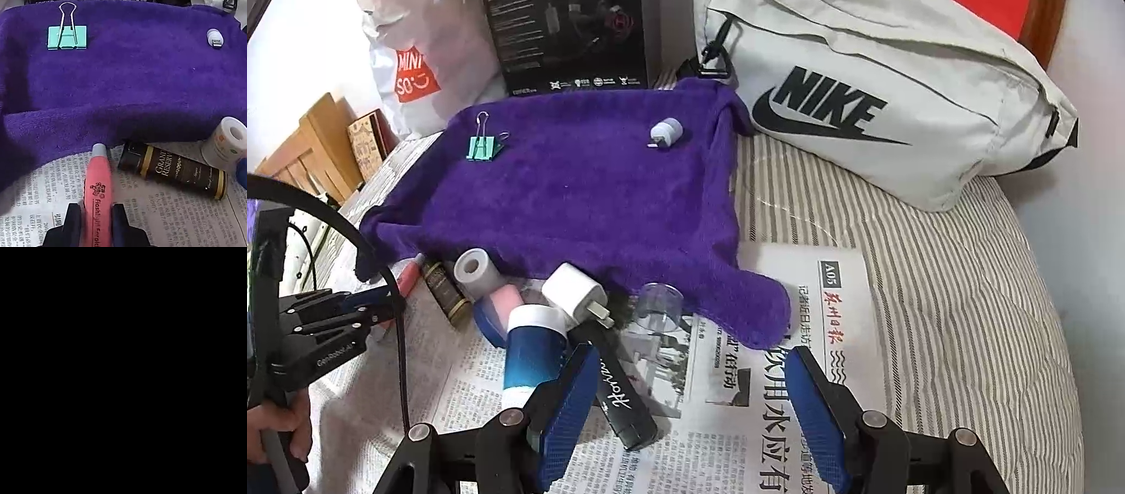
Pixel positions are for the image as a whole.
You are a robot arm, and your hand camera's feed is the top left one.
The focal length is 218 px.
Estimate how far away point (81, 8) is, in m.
0.23
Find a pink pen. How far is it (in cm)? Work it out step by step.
Pixel: (96, 213)
Edge pixels: (85, 215), (111, 216)
Apparent span = sqrt((111 - 85)**2 + (216 - 215)**2) = 26 px
Actual span ~ 1.4 cm
Depth = focal length * actual span / apparent span = 218 * 1.4 / 26 = 11.7 cm
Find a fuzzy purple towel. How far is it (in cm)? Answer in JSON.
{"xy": [134, 86], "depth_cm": 18.3}
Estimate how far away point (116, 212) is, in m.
0.11
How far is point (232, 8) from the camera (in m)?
0.23
